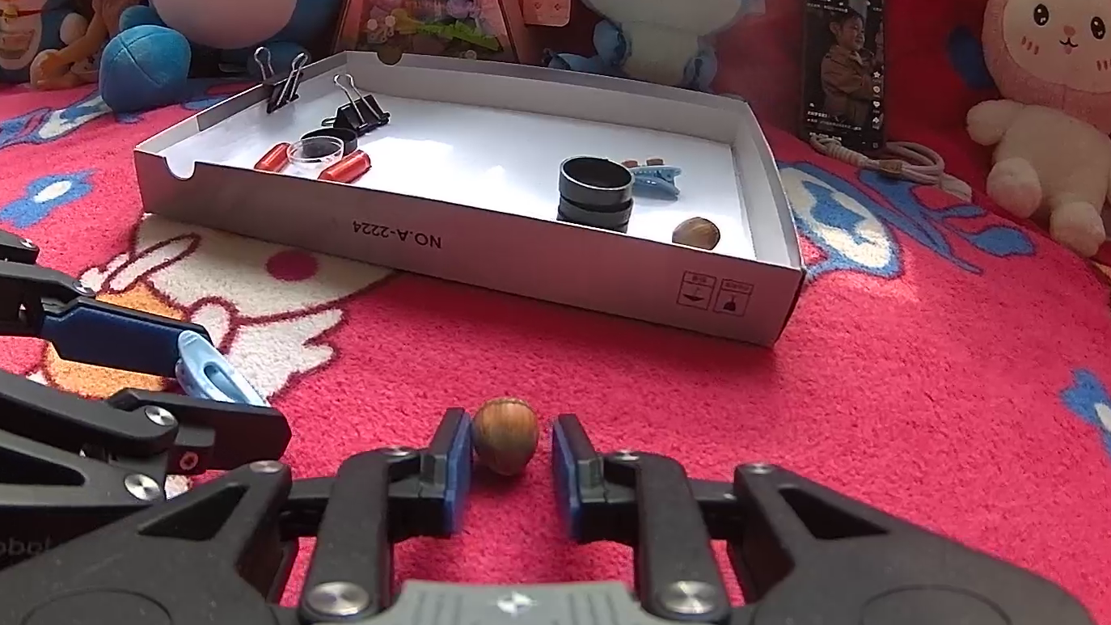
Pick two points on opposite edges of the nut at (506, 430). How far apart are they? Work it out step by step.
Physical size ≈ 2.1 cm
Endpoints: (506, 397), (506, 477)
Apparent size = 477 - 397 = 80 px
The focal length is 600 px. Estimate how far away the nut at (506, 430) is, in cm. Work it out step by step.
Distance from the camera = focal length * physical size / apparent size = 600 * 2.1 / 80 = 15.8 cm
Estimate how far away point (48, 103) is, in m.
0.43
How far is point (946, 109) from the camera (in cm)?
42.2
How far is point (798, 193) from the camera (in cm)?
32.8
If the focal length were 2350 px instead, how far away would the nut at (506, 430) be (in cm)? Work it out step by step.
Distance from the camera = focal length * physical size / apparent size = 2350 * 2.1 / 80 = 61.7 cm
